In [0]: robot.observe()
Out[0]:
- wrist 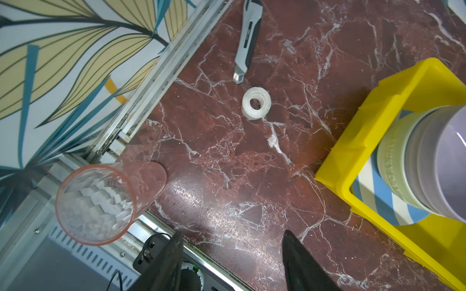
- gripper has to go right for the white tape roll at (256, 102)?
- Yes.
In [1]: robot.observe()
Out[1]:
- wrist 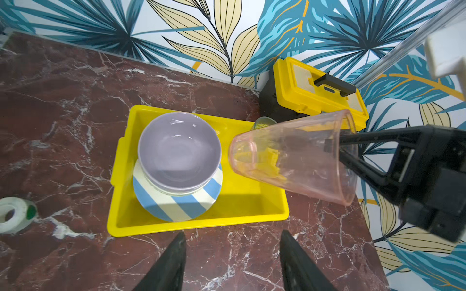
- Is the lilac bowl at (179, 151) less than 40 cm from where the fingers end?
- Yes.
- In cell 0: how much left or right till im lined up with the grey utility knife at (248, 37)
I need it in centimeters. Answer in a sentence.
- I'd say 3.4 cm right.
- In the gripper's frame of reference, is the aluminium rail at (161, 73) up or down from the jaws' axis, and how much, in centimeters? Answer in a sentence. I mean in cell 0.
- It's 5.9 cm up.
